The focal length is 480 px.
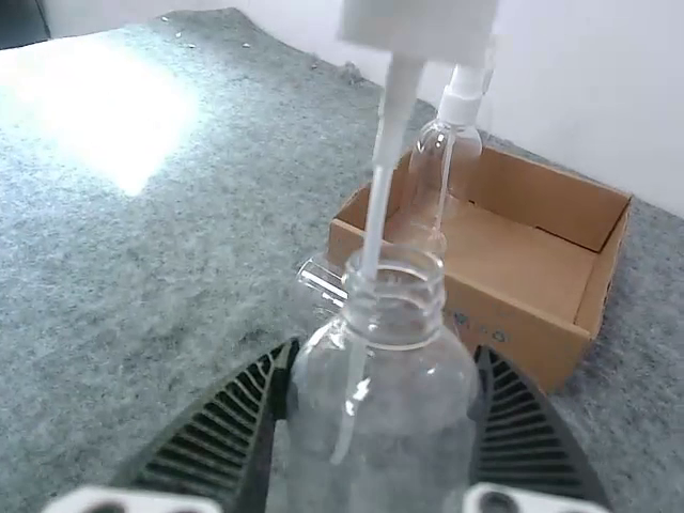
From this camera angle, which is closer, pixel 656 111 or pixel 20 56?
pixel 656 111

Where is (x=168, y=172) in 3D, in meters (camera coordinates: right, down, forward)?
(-0.156, -0.072, 0.409)

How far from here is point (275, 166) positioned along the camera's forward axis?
433 mm

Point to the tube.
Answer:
[379, 172]

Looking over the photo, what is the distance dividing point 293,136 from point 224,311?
0.769 feet

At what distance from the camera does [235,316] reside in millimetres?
300

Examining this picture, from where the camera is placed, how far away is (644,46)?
1.317ft

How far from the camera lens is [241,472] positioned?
0.280 feet

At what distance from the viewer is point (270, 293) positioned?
318 millimetres

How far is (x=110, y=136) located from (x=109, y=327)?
232mm

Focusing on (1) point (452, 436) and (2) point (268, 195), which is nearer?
(1) point (452, 436)

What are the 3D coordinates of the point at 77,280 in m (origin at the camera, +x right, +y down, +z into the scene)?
(-0.176, 0.015, 0.310)

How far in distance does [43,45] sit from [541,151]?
59.1cm

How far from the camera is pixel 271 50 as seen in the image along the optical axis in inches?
25.30

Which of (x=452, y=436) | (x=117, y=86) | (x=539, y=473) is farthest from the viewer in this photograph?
(x=117, y=86)

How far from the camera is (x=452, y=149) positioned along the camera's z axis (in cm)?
30.0

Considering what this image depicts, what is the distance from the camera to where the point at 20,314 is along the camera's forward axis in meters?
0.287

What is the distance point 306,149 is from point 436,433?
0.389 metres
